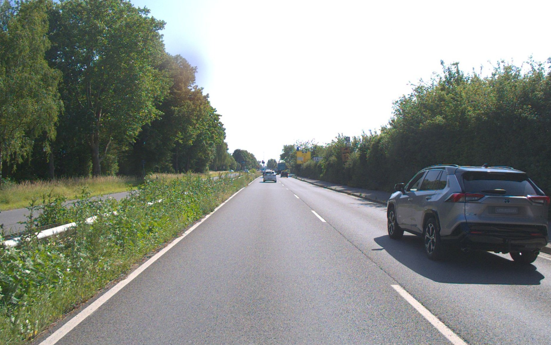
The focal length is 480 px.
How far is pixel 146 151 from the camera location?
5931cm

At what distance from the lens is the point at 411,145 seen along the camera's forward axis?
28129mm

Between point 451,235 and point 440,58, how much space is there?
19.5 m

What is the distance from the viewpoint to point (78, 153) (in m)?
64.4

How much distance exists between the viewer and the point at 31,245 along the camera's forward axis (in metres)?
5.58

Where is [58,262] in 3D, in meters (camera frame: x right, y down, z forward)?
(-2.49, 0.99, 5.50)

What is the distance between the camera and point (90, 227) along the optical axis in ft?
24.4

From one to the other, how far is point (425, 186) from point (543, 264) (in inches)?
101

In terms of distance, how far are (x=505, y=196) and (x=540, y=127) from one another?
10614 millimetres

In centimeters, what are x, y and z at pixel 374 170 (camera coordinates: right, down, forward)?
(790, -16, 3831)

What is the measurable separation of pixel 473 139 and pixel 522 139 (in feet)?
14.0

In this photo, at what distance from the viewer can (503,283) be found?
6.78 meters

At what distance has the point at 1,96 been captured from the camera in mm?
26784

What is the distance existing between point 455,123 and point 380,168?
577 inches

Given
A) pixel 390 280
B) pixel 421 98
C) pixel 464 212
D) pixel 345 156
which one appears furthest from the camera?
pixel 345 156

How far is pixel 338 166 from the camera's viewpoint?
54.9 meters

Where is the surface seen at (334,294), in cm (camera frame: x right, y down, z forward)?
(72, 143, 591)

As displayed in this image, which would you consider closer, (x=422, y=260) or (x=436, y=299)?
(x=436, y=299)

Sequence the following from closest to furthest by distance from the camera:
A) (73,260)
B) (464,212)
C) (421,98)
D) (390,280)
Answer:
(73,260)
(390,280)
(464,212)
(421,98)

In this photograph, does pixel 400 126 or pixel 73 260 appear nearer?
pixel 73 260

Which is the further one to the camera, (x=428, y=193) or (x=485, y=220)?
(x=428, y=193)

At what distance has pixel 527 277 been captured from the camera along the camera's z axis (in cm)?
720

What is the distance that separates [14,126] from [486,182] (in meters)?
27.5
